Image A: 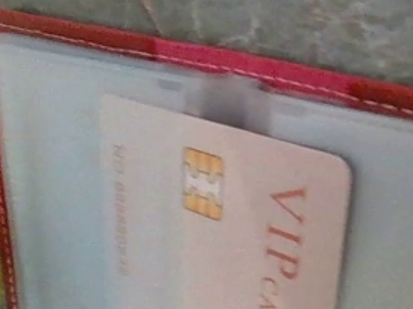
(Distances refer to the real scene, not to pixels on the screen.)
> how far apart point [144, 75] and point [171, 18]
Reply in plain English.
approx 1.2cm
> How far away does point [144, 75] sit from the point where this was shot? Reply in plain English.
11.9cm from the camera.
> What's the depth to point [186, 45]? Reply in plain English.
The camera is 11.1cm from point [186, 45].
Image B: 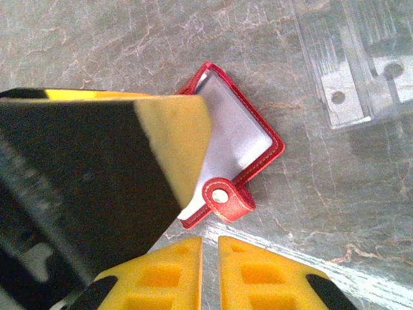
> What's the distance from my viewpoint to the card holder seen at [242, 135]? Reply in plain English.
17.0cm or so.
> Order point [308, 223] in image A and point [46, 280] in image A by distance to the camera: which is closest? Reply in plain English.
Point [308, 223] in image A sits closer.
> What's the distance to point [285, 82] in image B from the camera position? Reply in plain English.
About 15.9cm from the camera.
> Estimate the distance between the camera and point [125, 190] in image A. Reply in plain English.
I'd say 12.8cm.
